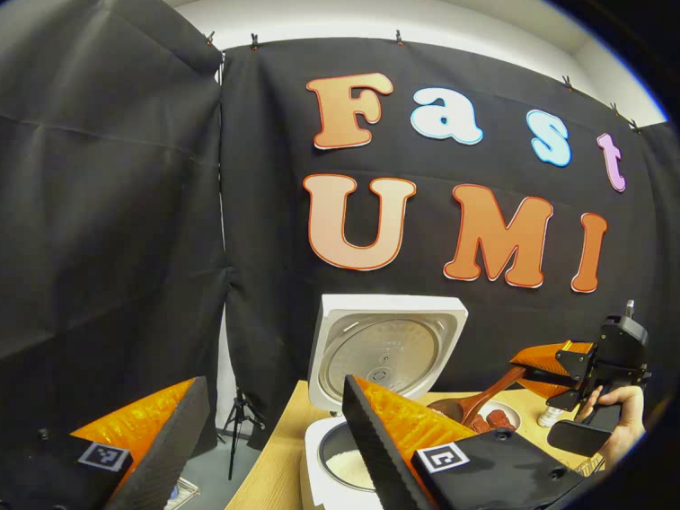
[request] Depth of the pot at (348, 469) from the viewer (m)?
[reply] about 0.428 m
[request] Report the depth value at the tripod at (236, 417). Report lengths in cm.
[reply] about 105.9 cm
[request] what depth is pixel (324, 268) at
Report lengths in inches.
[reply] about 35.3 in
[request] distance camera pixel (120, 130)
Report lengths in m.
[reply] about 0.407 m
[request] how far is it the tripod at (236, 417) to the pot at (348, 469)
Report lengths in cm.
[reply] about 87.4 cm
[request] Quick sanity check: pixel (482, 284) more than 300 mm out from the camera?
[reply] yep
